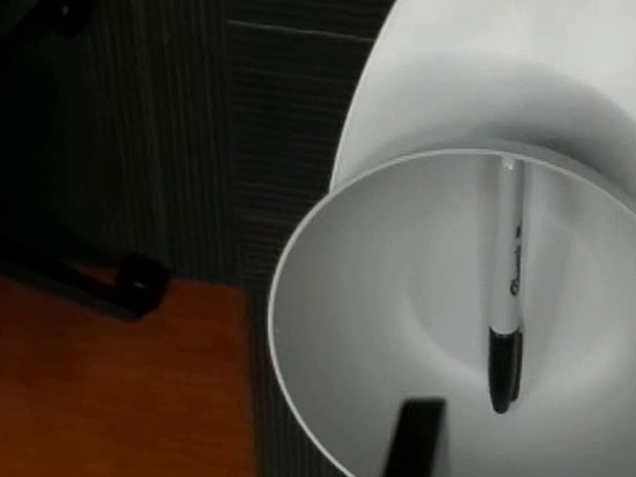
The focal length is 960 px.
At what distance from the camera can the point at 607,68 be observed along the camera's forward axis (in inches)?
14.69

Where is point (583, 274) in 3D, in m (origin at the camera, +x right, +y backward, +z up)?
(0.115, -0.406, -0.015)

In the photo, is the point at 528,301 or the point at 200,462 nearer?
the point at 528,301

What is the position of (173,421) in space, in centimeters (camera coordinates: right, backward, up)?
(-21.5, -152.0, -28.2)

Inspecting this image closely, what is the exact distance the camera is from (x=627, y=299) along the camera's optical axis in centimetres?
39.7

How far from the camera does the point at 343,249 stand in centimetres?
40.3

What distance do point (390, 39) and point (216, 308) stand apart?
40.46 inches

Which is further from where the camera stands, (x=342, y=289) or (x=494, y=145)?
(x=342, y=289)

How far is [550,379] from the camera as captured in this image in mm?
428

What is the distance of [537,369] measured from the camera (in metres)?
0.430

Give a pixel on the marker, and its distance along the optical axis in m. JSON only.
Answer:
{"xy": [508, 261], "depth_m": 0.387}

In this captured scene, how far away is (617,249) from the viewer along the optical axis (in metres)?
0.392

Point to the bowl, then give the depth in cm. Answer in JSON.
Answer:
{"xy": [580, 448], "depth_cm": 40.7}

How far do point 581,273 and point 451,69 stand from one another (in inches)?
4.04

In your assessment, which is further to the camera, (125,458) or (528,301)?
(125,458)

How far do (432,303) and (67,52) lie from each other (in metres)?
0.979

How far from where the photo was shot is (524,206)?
380 millimetres

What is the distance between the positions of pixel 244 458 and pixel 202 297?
27.9 centimetres

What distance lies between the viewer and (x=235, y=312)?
4.569 feet
